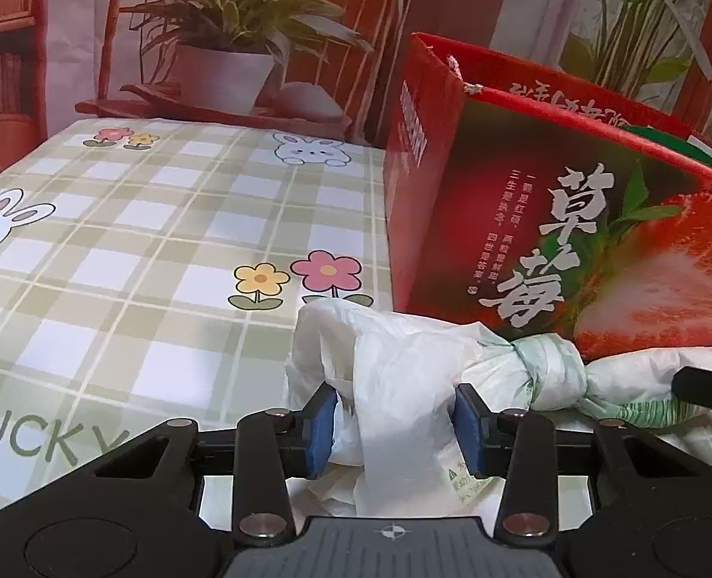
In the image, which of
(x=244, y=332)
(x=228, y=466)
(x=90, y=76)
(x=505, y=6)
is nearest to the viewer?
(x=228, y=466)

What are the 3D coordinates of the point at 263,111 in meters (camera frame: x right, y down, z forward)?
(-0.127, -0.235, 0.549)

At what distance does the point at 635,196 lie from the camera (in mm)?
160

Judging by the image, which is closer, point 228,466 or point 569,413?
point 228,466

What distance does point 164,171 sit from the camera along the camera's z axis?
0.330m

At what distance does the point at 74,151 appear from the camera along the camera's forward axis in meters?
0.343

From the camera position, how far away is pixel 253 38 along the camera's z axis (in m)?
0.500

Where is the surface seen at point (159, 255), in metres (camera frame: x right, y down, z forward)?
(-0.117, -0.019, 0.245)

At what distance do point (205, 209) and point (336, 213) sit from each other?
93mm

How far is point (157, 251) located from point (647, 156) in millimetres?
262

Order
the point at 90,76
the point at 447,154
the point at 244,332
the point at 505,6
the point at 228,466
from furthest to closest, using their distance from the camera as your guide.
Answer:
the point at 90,76 > the point at 505,6 > the point at 244,332 > the point at 447,154 > the point at 228,466

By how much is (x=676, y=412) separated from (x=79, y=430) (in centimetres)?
28.1

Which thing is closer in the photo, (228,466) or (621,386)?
(228,466)

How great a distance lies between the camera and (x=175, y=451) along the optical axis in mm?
81

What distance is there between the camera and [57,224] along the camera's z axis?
0.826ft

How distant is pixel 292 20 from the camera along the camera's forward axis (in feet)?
1.588

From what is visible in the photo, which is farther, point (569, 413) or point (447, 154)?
point (569, 413)

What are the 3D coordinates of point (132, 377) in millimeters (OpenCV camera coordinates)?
(-100, 39, 176)

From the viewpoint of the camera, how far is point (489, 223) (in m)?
0.174

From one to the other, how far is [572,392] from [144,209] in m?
0.284

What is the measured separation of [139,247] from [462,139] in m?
0.198

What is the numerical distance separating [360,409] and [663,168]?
0.519 ft

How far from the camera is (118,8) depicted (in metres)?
0.480
